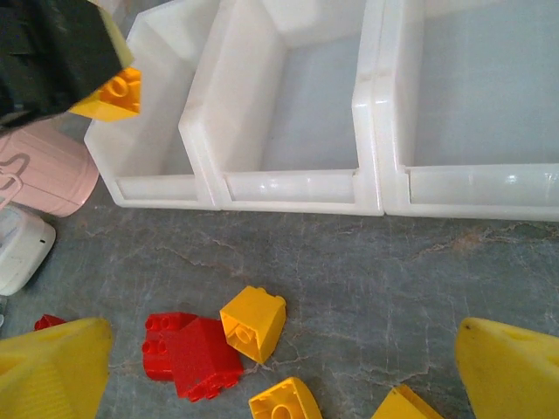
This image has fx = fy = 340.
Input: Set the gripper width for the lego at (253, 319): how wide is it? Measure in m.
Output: 0.040 m
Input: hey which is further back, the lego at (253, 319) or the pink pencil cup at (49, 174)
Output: the pink pencil cup
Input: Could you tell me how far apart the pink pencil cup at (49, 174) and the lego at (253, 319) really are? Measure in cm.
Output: 28.6 cm
